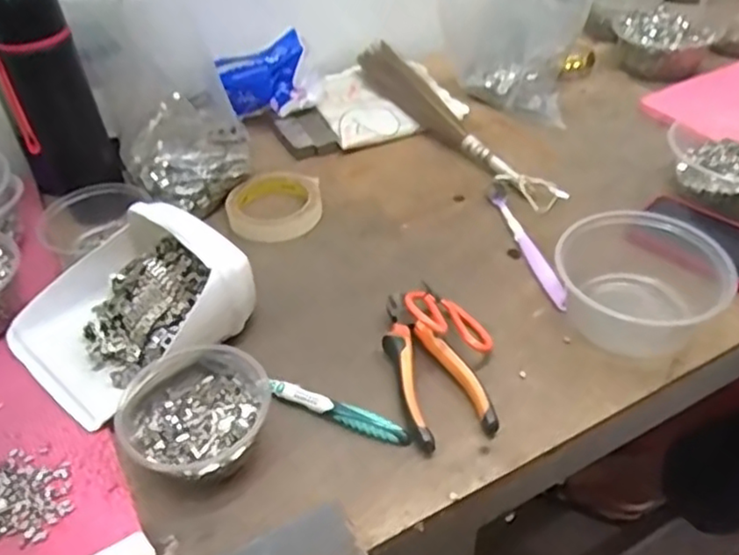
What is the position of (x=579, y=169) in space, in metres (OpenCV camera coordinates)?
(0.238, -0.123, 0.763)

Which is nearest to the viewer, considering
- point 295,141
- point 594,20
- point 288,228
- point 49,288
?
point 49,288

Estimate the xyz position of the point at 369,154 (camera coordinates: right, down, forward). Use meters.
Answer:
(0.001, -0.144, 0.789)

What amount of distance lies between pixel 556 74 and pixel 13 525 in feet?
2.465

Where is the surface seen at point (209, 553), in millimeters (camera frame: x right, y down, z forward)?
(-107, 185, 451)

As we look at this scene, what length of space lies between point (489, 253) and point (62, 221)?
0.428 metres

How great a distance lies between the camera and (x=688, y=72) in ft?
2.883

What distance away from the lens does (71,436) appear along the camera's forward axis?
0.507 meters

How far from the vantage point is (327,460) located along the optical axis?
49.7cm

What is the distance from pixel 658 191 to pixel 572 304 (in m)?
0.233

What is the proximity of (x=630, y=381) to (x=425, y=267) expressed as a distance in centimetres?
21.6

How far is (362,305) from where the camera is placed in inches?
24.62

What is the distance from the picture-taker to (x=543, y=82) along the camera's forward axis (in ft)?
2.774

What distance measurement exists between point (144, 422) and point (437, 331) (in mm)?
235

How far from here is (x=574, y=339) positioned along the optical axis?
570 millimetres

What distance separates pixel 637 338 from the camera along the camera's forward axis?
554 mm

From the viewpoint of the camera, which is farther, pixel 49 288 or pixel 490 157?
pixel 490 157

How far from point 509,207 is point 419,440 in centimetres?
28.5

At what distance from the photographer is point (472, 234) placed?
681 millimetres

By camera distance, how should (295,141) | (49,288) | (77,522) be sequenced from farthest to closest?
(295,141), (49,288), (77,522)

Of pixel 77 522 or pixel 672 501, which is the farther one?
pixel 672 501

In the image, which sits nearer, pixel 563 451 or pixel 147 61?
pixel 563 451

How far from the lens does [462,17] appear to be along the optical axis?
82.4 centimetres
